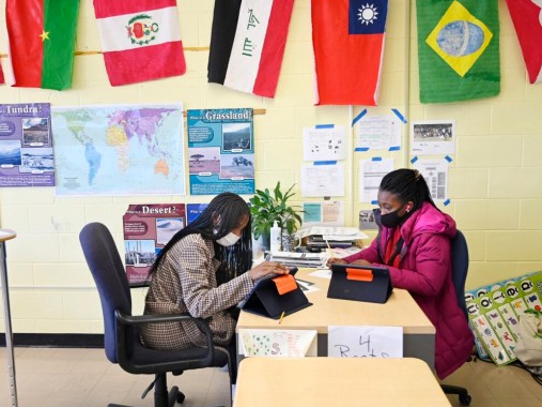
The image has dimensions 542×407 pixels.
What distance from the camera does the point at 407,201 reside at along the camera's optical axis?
2.60 meters

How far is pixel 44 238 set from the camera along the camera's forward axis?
3.63 metres

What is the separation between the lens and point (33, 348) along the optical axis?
12.2ft

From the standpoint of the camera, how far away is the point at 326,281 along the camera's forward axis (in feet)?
8.25

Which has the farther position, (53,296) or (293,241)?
(53,296)

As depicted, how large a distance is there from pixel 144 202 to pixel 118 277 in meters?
1.40

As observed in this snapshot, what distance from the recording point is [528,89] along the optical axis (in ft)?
11.3

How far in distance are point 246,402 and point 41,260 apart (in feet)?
8.91

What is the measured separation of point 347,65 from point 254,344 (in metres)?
2.06

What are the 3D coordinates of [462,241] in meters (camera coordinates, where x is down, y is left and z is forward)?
(0.17, -0.87, 2.58)

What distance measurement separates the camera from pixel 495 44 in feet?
11.1

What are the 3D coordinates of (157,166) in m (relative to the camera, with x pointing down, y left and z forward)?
(-0.24, 0.74, 3.56)

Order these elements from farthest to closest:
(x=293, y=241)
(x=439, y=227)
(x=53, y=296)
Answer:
1. (x=53, y=296)
2. (x=293, y=241)
3. (x=439, y=227)

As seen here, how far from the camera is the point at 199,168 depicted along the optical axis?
11.7ft

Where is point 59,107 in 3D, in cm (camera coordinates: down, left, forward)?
(-63, 138, 352)

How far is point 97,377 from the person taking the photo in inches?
128

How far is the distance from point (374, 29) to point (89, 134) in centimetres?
191

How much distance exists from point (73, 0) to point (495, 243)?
306 centimetres

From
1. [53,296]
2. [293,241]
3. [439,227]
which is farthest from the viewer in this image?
[53,296]

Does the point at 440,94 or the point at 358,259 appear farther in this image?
the point at 440,94

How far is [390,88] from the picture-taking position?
11.4 ft

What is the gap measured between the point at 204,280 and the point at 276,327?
455 mm
